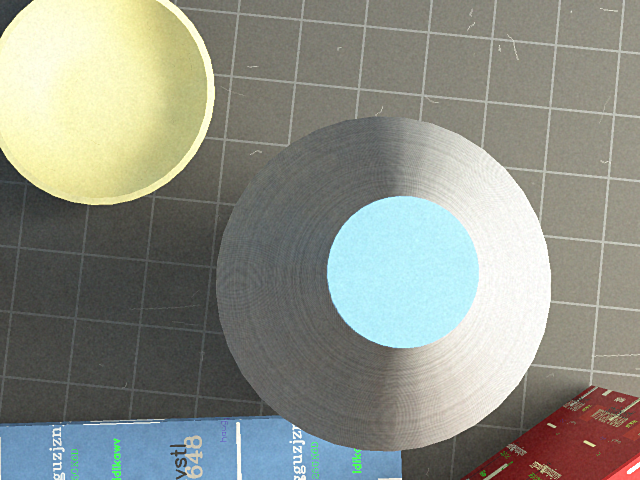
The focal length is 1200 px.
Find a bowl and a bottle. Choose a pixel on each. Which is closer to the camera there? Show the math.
Bowl: pixel (103, 96), depth ≈ 55.0 cm
Bottle: pixel (383, 283), depth ≈ 23.7 cm
Depths: 23.7 < 55.0
Closer to the camera: bottle
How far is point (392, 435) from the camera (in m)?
0.30
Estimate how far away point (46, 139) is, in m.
0.54
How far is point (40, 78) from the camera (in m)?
0.55
